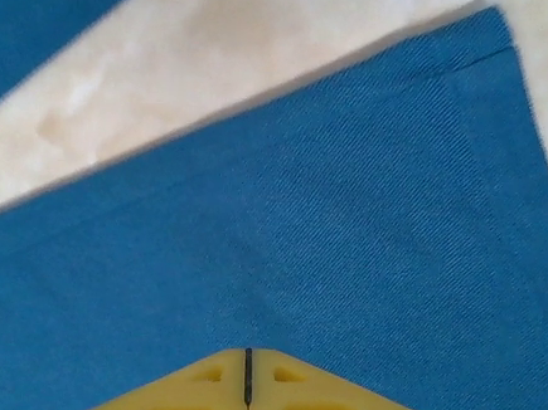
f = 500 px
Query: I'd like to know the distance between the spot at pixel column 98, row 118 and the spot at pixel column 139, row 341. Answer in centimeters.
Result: 9.4 cm
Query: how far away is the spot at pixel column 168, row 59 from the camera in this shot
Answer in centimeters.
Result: 18.1 cm
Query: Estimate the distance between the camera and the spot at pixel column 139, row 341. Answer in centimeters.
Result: 20.9 cm
